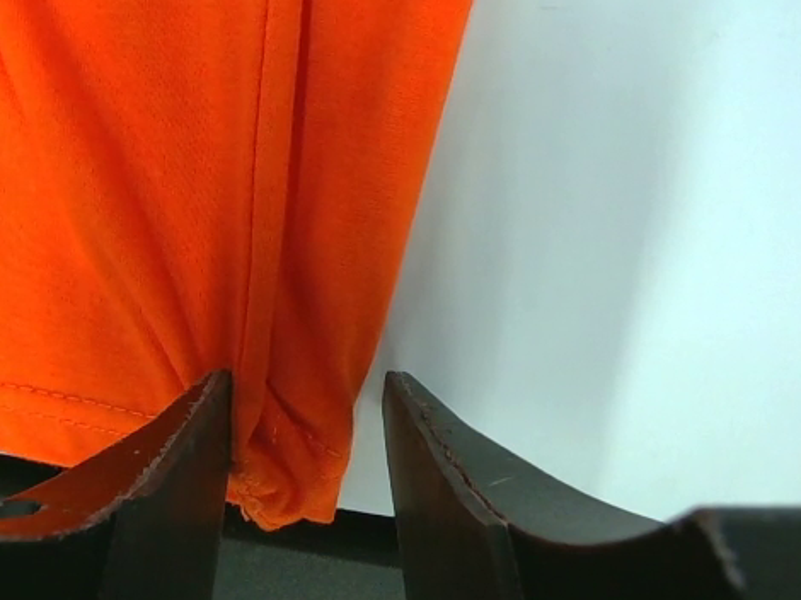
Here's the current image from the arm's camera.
Can you tell me the distance from the gripper's fingers to the orange cloth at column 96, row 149? A rough figure will do.
=> around 7 cm
